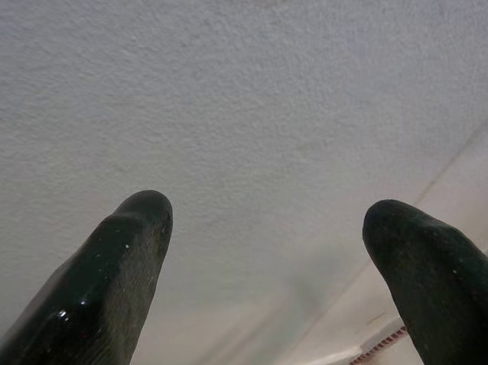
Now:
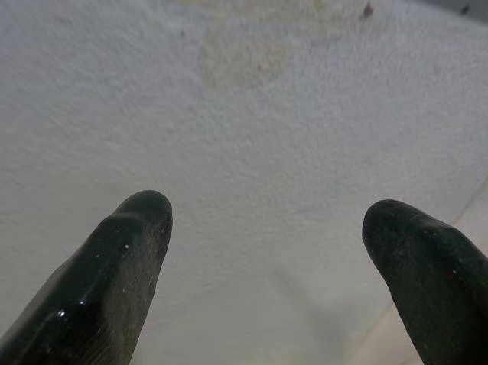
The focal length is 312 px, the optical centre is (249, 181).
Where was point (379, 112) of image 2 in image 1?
[383, 49]
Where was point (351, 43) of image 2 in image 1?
out of view
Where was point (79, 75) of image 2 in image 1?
out of view
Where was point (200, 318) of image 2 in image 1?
[196, 251]
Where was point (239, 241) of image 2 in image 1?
[239, 173]
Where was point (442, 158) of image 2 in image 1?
[435, 107]
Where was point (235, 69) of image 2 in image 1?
out of view
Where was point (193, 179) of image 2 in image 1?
[201, 101]
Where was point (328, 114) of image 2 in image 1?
[335, 45]
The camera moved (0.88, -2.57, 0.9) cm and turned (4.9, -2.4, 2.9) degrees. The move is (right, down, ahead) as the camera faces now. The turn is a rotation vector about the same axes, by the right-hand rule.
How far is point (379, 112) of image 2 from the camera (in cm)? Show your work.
Same point in image 1: (383, 49)
Lens distortion: small
Corrected for the turn = (383, 49) rotated by (-4.9, 2.4, -2.9) degrees = (388, 71)
Parallax in y = 71 − 112 = -41 px
Pixels from centre = 71 − 181 = -110 px
Depth = (focal length × move down − pixels from centre × move ahead) ÷ parallax = (312 × (-2.57) − (-110) × 0.9) ÷ (-41) = (-801.84 − (-99)) ÷ (-41) = -702.84 ÷ (-41) = 17.1 cm
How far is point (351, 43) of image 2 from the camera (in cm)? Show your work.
Same point in image 1: out of view, so can't triangulate
Depth ≈ 13.9 cm
